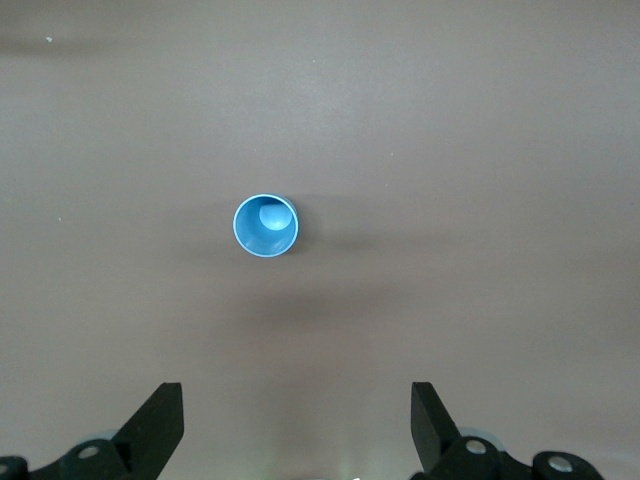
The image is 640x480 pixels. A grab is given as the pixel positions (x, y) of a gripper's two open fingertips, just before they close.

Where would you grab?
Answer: [[238, 202], [303, 210]]

